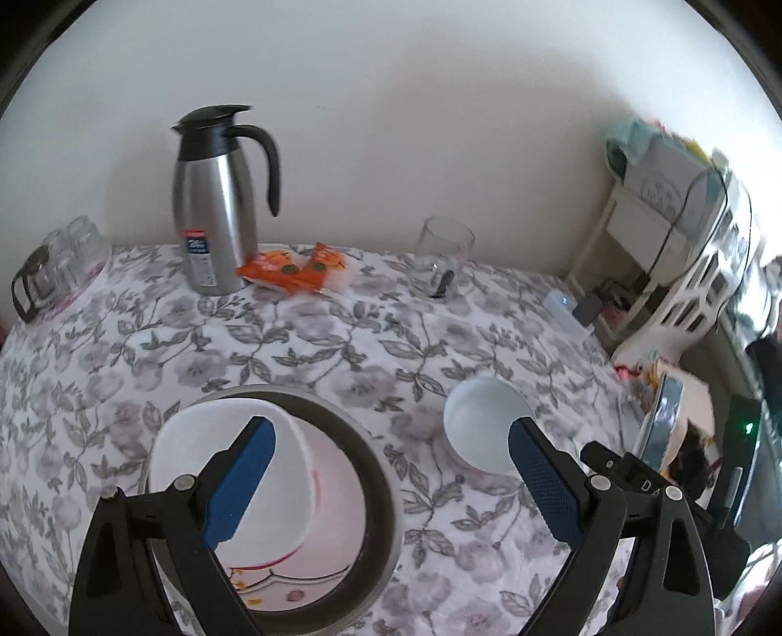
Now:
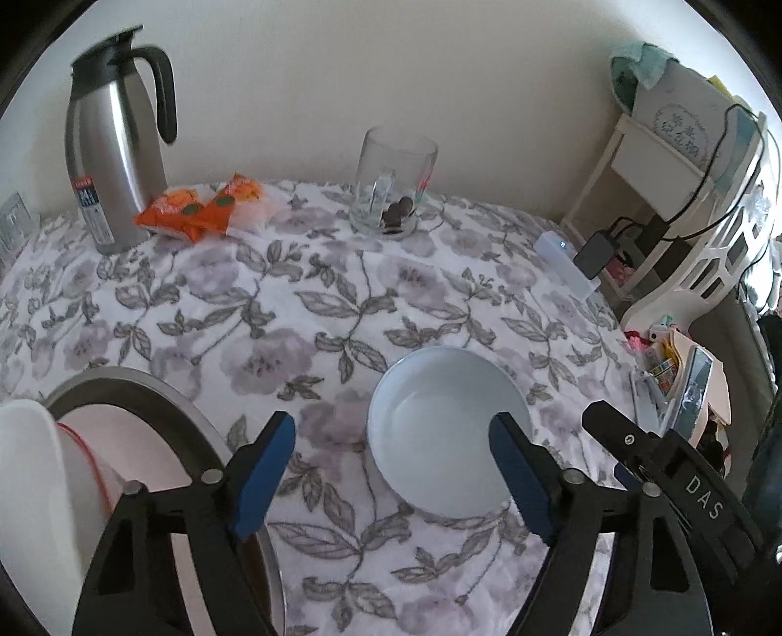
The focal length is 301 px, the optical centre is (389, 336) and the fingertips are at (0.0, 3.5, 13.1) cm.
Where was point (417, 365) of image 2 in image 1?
[467, 390]
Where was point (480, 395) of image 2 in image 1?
[507, 409]
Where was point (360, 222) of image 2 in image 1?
[415, 287]
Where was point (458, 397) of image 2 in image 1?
[494, 410]
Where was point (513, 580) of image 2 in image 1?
[531, 535]
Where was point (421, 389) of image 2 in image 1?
[469, 404]
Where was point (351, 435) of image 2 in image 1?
[424, 433]
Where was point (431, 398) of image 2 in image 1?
[475, 411]
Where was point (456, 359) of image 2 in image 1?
[491, 386]
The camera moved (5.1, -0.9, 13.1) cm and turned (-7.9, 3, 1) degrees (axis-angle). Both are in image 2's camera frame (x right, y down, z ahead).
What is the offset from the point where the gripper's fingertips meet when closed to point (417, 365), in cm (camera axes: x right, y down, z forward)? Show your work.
Same point in image 1: (467, 390)
Lens distortion: too large to triangulate
Depth by eye ≈ 20.2 cm
Right of the camera = (x - centre x) × depth / focal length = (417 - 389) × 20.2 / 301 = 1.9 cm
Down from the camera = (y - centre y) × depth / focal length = (365 - 336) × 20.2 / 301 = 1.9 cm
From the fingertips = (right, down, depth) - fingertips = (1.9, 1.9, 20.2) - (0.0, 3.5, 13.1) = (1.9, -1.6, 7.1) cm
If I closed now, would that point be between the fingertips? no
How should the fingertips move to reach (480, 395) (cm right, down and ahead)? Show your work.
Same point in image 1: (507, 409)
Lens distortion: too large to triangulate
Depth by eye ≈ 21.3 cm
Right of the camera ≈ 6.7 cm
Down from the camera ≈ 4.4 cm
From the fingertips = (right, down, depth) - fingertips = (6.7, 4.4, 21.3) - (0.0, 3.5, 13.1) = (6.7, 0.9, 8.2) cm
If I closed now, would that point be between the fingertips? no
